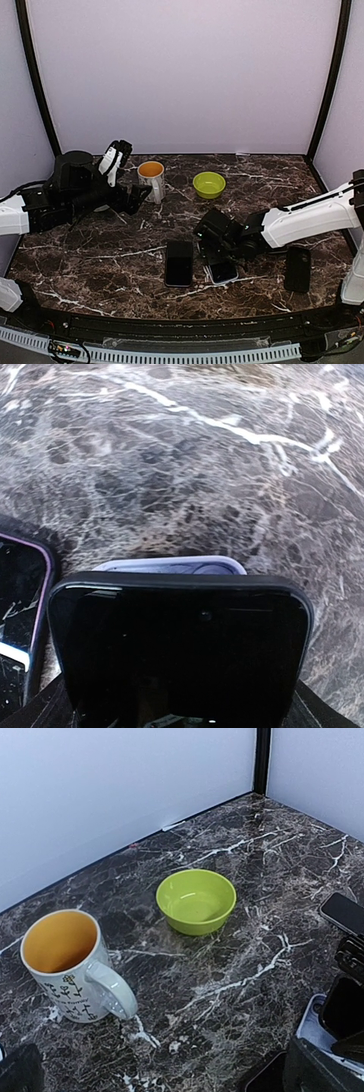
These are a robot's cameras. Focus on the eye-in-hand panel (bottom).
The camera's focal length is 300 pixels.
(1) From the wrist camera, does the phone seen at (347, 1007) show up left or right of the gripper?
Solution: right
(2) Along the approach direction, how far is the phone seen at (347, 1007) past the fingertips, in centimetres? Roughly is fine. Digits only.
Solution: 15
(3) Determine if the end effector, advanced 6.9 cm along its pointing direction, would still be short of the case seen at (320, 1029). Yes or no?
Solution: yes
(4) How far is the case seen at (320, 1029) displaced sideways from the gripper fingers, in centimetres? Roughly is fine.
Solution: right 19
